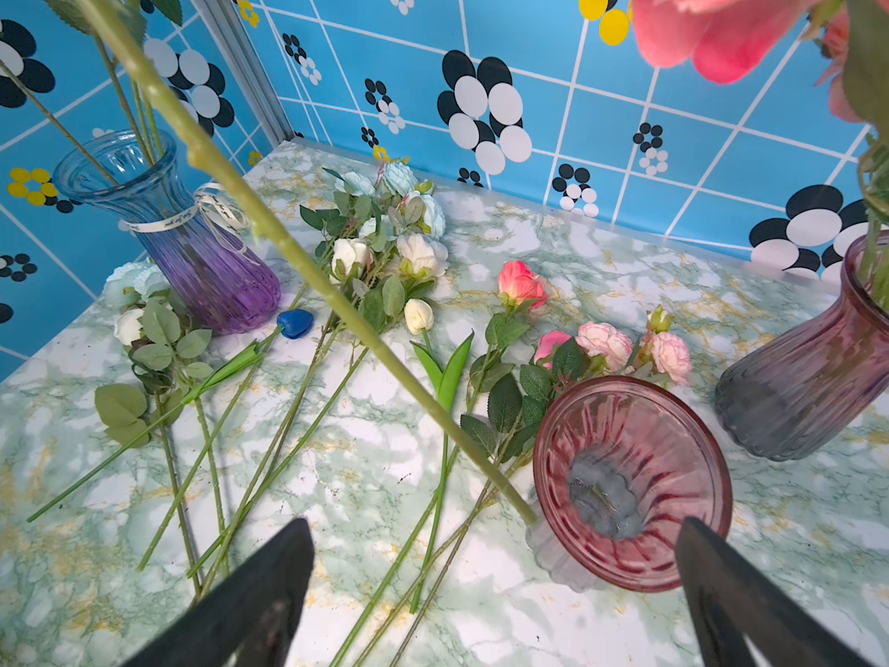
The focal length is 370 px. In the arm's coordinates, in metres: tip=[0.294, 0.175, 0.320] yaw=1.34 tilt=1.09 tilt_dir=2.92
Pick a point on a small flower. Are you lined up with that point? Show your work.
Small flower: at (669, 346)
Going straight down, the gripper lands at: (492, 593)
Gap right in the image ≈ 0.192 m
Gap up in the image ≈ 0.209 m
Image right, in the arm's axes = (cos(yaw), sin(yaw)) = (cos(1.34), sin(1.34)) = (0.229, 0.973)
Image up, in the arm's axes = (-sin(yaw), cos(yaw)) = (-0.973, 0.229)
Move = gap right · image right + gap up · image up = 0.192 · (0.229, 0.973) + 0.209 · (-0.973, 0.229) = (-0.159, 0.235) m
Goal = tip + move = (0.294, 0.175) + (-0.159, 0.235) = (0.135, 0.410) m
Length of the move = √((-0.159)² + 0.235²) = 0.284 m
Lined up (within 0.02 m)? 0.284 ≥ 0.02, so no
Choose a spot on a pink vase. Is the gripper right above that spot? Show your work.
Pink vase: at (791, 394)
Going straight down, the gripper lands at: (492, 593)
Gap right in the image ≈ 0.267 m
Gap up in the image ≈ 0.137 m
Image right, in the arm's axes = (cos(yaw), sin(yaw)) = (cos(1.34), sin(1.34)) = (0.229, 0.973)
Image up, in the arm's axes = (-sin(yaw), cos(yaw)) = (-0.973, 0.229)
Move = gap right · image right + gap up · image up = 0.267 · (0.229, 0.973) + 0.137 · (-0.973, 0.229) = (-0.072, 0.291) m
Goal = tip + move = (0.294, 0.175) + (-0.072, 0.291) = (0.222, 0.466) m
Length of the move = √((-0.072)² + 0.291²) = 0.300 m
Lined up (within 0.02 m)? 0.300 ≥ 0.02, so no
